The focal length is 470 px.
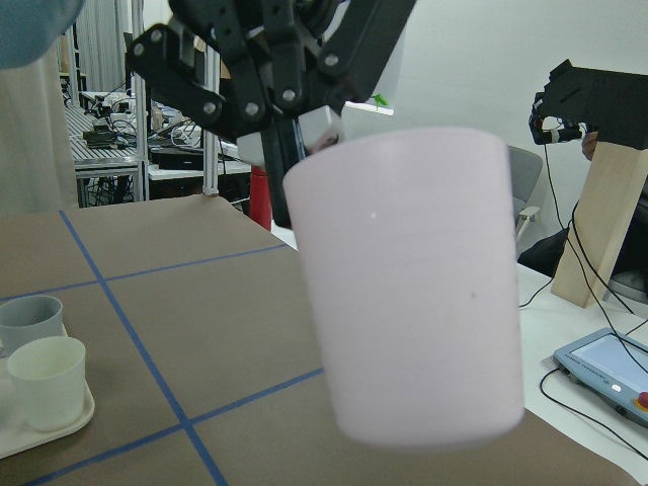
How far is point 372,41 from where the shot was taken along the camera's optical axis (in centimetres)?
20.8

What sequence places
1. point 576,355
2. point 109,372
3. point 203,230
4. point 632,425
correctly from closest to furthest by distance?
point 109,372 → point 632,425 → point 576,355 → point 203,230

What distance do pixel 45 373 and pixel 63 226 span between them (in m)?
0.601

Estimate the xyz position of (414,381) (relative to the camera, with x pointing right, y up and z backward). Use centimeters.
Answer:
(2.9, -4.6, -15.3)

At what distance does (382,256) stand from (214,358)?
58.0 cm

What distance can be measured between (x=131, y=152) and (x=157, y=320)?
1.304 m

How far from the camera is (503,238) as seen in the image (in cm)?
16.3

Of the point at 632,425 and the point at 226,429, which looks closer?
the point at 226,429

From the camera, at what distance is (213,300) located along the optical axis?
82.4 cm

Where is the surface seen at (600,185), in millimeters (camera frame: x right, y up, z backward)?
(650, 131, -1101)

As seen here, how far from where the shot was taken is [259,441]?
0.545 m

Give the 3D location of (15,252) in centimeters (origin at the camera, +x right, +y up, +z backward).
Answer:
(-60.5, -2.2, -91.3)

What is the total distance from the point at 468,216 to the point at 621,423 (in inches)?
32.97

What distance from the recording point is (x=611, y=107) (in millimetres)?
1053

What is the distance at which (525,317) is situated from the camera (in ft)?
3.566

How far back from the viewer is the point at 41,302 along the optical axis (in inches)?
24.85

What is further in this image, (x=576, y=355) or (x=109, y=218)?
(x=109, y=218)

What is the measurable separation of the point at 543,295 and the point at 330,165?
1195 mm

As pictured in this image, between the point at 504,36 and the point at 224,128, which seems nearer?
the point at 224,128

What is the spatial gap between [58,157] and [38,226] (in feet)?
2.291

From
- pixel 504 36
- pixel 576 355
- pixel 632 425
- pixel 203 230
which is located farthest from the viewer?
pixel 504 36

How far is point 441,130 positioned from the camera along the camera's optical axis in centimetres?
14.8

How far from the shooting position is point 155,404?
1.914ft
